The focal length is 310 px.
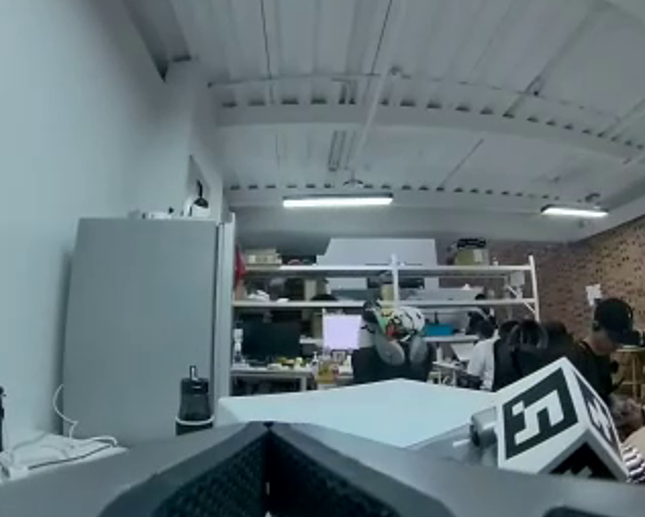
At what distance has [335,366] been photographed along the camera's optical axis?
8.442 feet

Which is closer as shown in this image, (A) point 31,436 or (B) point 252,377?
(A) point 31,436

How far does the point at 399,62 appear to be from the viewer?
6.732 feet

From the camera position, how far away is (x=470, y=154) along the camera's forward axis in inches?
127.52

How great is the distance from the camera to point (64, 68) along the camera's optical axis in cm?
80.4

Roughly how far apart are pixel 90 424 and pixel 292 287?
11.264 feet

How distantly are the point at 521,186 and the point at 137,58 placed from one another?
177.53 inches

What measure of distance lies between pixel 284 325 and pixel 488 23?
10.241ft

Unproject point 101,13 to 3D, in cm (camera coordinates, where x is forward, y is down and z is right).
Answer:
(96.6, -114.7, -93.8)

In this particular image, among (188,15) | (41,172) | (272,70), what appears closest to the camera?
(41,172)

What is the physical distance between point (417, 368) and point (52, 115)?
6.802ft

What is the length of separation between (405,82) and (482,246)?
251.6 cm

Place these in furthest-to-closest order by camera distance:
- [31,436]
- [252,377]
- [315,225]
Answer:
[315,225] > [252,377] > [31,436]

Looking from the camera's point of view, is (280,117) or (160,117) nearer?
(160,117)

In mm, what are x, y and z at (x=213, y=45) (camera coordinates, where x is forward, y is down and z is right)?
(1771, -1448, -677)

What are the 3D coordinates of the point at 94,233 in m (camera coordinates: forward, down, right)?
(0.855, -0.092, -0.751)

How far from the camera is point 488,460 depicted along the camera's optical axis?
0.193 meters

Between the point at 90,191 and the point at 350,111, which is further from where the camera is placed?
the point at 350,111

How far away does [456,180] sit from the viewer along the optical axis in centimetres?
387.7

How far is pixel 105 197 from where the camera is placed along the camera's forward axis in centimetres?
115.2

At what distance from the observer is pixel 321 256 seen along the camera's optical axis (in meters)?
4.346

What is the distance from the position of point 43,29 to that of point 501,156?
3.891m

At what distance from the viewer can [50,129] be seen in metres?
0.777
